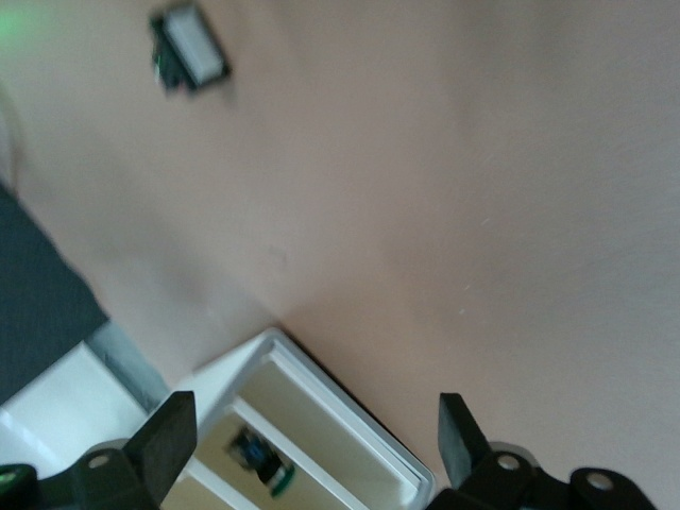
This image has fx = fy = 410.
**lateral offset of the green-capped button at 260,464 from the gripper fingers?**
8.1 centimeters left

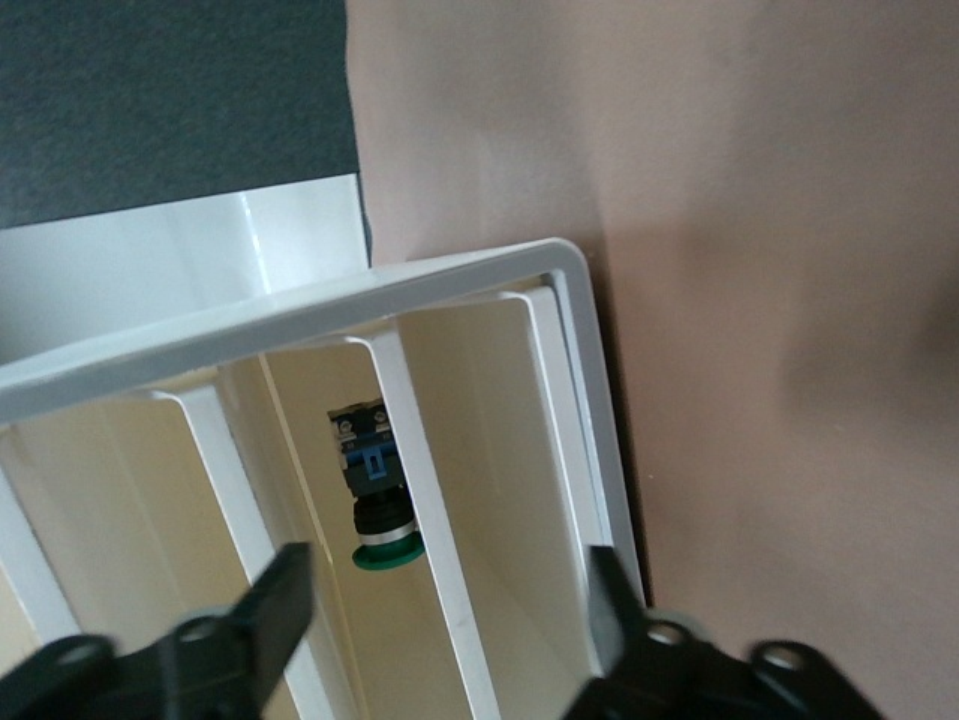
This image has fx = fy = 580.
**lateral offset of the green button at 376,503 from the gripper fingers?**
4.1 centimeters left

